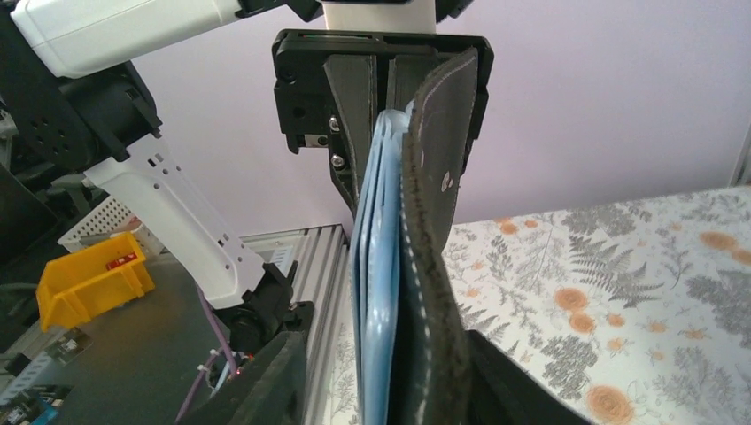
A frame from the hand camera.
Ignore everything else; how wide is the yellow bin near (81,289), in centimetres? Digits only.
18.8
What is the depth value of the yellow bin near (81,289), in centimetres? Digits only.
65.1
